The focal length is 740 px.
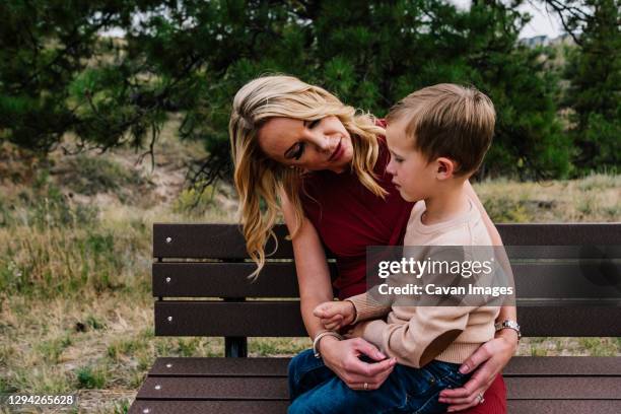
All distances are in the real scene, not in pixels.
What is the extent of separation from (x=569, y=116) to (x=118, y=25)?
342 inches

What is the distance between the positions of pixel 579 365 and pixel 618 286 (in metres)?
0.34

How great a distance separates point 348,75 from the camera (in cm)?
484

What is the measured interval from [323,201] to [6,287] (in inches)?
116

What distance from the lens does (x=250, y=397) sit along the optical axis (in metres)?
2.14

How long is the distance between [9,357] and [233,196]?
6941 millimetres

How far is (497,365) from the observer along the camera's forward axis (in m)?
1.80

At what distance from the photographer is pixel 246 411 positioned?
2.04 m

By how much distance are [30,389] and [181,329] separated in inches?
36.8

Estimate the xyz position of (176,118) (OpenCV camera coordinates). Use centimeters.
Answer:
(-221, -146, 1210)

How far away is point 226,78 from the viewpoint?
18.0 ft

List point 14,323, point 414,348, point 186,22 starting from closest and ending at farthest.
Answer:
1. point 414,348
2. point 14,323
3. point 186,22

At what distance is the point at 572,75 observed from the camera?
12742 millimetres

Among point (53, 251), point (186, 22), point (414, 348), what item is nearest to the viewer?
point (414, 348)

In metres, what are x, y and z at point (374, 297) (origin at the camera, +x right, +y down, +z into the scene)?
(0.17, 0.24, 1.96)

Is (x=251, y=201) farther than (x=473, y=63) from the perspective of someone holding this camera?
No

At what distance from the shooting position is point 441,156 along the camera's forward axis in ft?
5.55

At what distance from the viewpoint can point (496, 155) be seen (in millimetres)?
6316

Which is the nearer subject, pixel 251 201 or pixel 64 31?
pixel 251 201

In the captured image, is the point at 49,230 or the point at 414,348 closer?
the point at 414,348

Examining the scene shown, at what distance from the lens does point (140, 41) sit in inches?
230

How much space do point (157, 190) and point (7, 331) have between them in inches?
281

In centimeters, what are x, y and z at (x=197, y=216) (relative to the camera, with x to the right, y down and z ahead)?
(-117, 10, 762)
